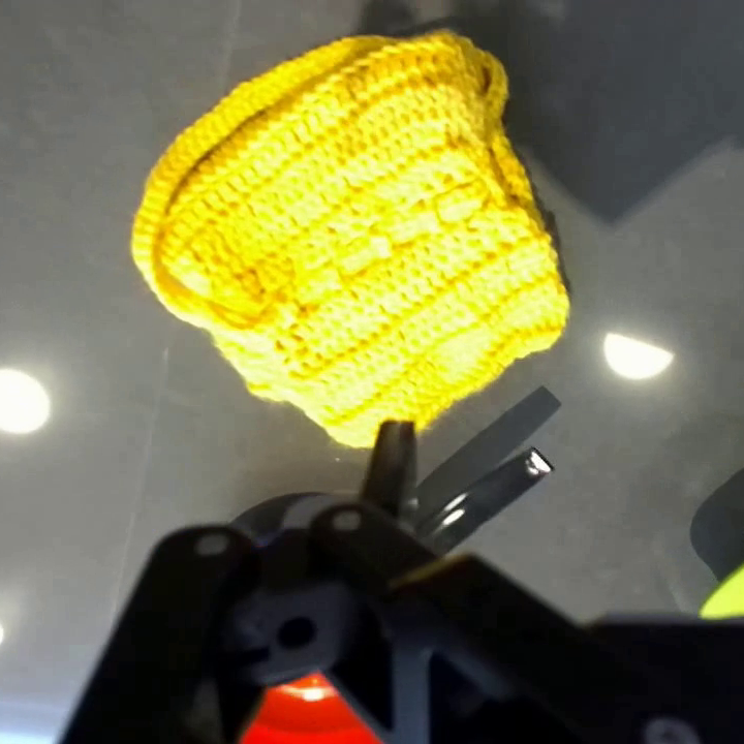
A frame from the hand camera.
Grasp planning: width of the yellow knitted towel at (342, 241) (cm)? 15.9 cm.
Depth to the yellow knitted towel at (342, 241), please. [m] 0.339 m.
